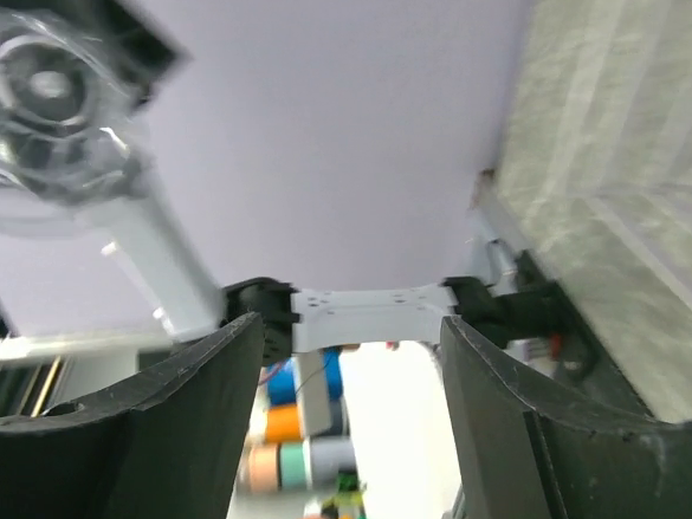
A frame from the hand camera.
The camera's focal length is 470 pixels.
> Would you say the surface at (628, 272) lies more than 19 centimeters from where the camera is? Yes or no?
yes
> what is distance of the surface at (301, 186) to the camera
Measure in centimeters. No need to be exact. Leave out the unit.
78
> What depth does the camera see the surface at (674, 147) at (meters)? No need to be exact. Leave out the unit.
0.39
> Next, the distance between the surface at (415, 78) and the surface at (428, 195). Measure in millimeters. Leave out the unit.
210
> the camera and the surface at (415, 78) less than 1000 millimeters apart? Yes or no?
yes
